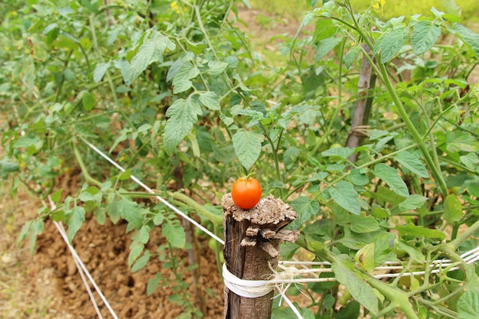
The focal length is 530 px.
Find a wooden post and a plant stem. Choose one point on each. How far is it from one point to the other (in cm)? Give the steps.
Wooden post: pixel (361, 105), depth ≈ 85.8 cm
Plant stem: pixel (415, 133), depth ≈ 64.9 cm
Gap across the image ≈ 5.9 cm
Depth gap = 85.8 − 64.9 = 20.9 cm
Straight-line distance = √(gap across the image² + depth gap²) = √(5.9² + 20.9²) = 21.7 cm
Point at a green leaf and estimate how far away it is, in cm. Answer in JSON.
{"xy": [180, 122], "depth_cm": 60.2}
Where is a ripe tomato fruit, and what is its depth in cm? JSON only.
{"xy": [246, 193], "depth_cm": 55.1}
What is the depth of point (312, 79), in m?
0.92
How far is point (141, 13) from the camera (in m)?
1.02
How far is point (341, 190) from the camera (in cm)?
61.2
